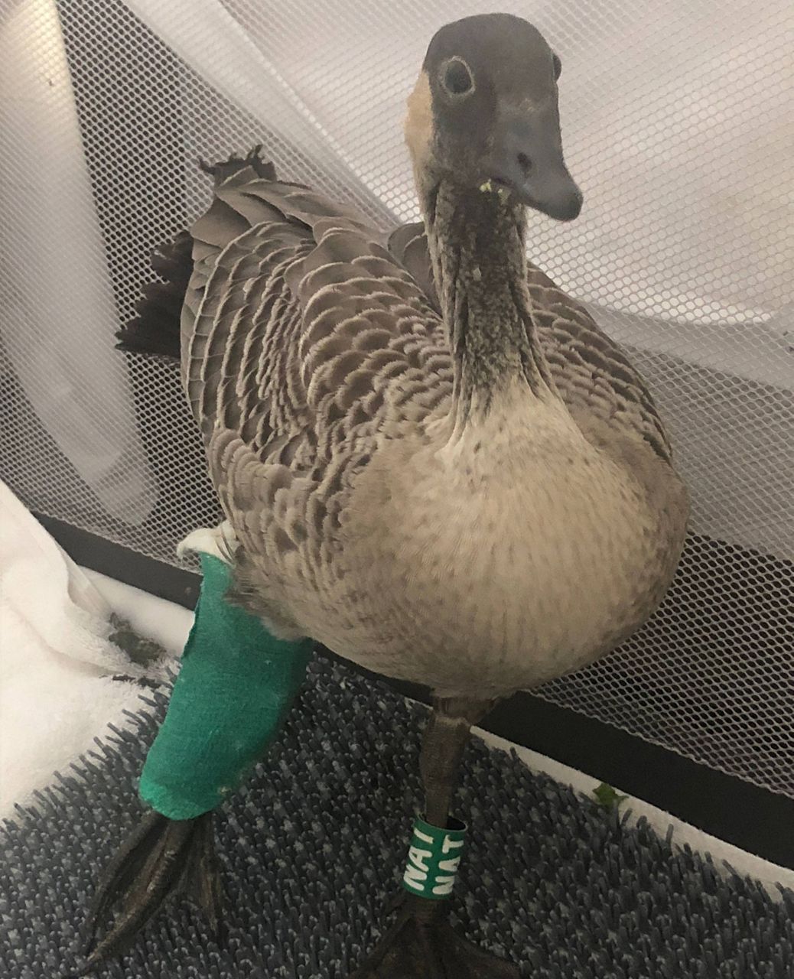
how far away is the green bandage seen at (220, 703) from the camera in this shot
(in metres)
Roughly 0.632 metres.

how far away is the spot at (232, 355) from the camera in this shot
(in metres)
Roughly 0.576 metres.

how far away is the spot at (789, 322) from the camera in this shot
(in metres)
Roughly 0.556 metres.

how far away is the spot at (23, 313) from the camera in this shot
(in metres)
Roughly 0.777 metres.

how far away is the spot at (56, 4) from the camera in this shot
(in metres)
Roughly 0.661 metres.

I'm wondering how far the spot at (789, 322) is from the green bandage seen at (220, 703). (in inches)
About 11.1 inches apart.

